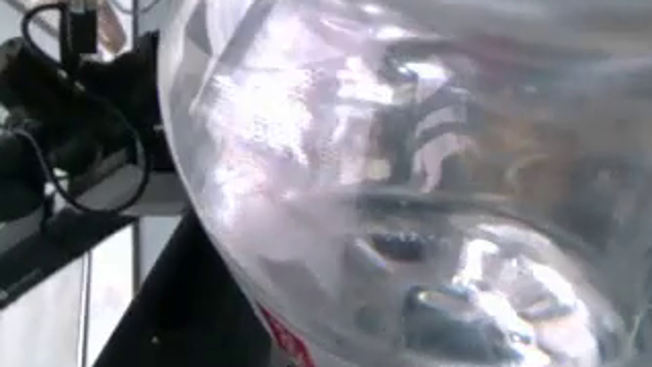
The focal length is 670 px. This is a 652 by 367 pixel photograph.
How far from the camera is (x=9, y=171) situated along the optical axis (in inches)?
27.57

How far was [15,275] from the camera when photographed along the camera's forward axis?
0.772 meters

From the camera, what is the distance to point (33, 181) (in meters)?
0.708

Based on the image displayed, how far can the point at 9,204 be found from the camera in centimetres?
71.7
